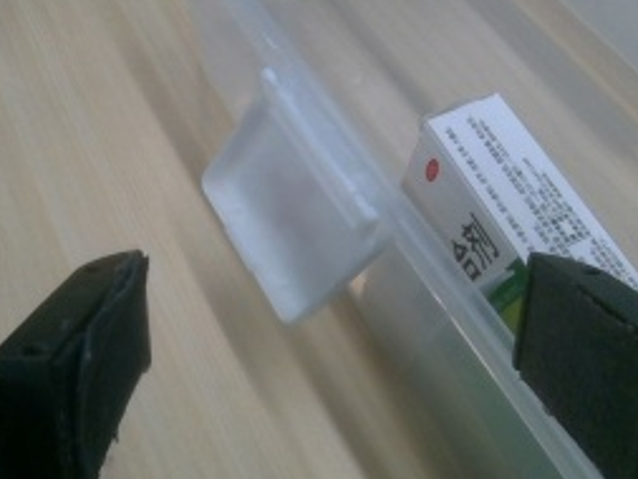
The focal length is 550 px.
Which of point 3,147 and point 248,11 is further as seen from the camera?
point 3,147

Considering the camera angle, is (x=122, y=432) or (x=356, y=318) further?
(x=356, y=318)

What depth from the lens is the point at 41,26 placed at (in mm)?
306

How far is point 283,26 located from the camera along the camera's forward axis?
313 mm

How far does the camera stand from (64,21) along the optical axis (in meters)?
0.309

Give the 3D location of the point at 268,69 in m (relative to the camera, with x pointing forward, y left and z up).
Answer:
(0.175, 0.016, 0.054)

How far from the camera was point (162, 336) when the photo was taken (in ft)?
0.769

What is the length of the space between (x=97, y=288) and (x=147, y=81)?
23.8cm

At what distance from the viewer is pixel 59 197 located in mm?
259

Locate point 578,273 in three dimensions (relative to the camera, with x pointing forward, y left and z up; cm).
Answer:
(9.2, -4.2, -0.6)

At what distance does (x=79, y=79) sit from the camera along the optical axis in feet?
0.955

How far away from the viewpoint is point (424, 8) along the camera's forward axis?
12.79 inches

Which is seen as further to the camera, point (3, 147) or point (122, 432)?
point (3, 147)

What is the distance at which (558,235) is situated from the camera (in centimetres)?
15.5

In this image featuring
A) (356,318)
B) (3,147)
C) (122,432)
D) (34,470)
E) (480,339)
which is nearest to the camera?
(34,470)

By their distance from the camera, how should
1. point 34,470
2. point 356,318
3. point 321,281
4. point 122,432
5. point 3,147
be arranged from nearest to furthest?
point 34,470, point 321,281, point 122,432, point 356,318, point 3,147

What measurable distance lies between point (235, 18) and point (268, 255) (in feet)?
0.276

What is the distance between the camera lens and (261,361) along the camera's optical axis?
0.233m

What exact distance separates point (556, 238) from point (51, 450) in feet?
0.443

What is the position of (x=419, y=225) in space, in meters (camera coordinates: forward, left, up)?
(0.157, -0.028, 0.004)

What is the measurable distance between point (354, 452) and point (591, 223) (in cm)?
12.6
